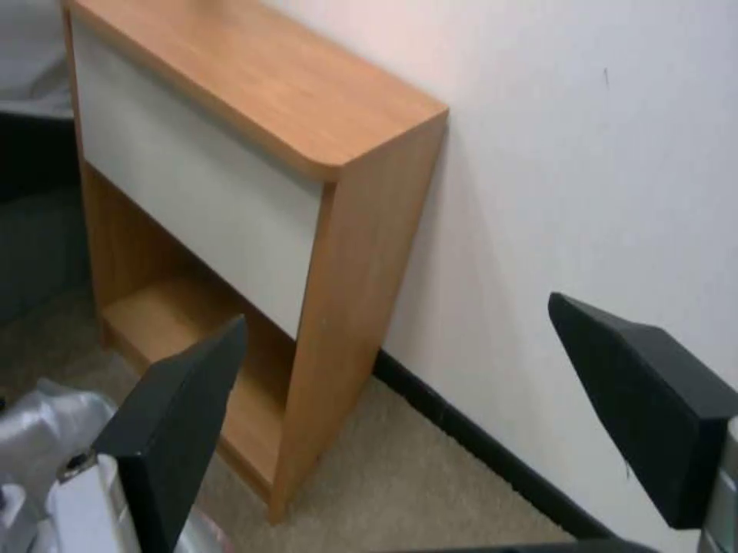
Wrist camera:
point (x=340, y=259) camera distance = 0.398 m
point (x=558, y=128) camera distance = 0.518 m
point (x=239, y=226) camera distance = 0.395 m
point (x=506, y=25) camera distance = 0.513 m
